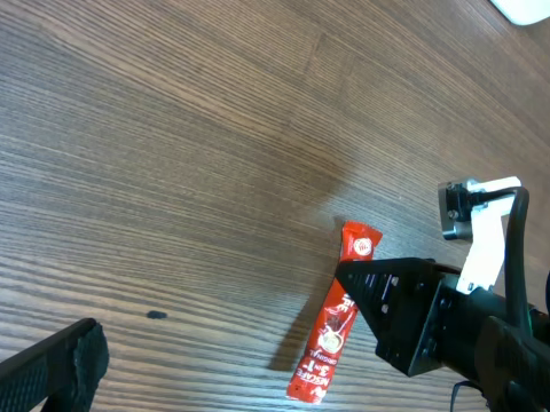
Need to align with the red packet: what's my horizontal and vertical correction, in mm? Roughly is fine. You'd go 15 millimetres to the right and 183 millimetres down.
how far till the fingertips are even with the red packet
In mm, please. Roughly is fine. Roughly 132 millimetres ahead of the tips.
